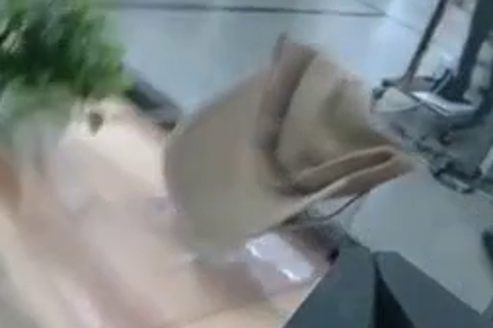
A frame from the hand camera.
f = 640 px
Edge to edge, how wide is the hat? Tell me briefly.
Around 19.2 cm across.
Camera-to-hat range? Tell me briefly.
Somewhere near 56.3 cm.
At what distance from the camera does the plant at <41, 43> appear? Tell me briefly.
Approximately 52.4 cm.
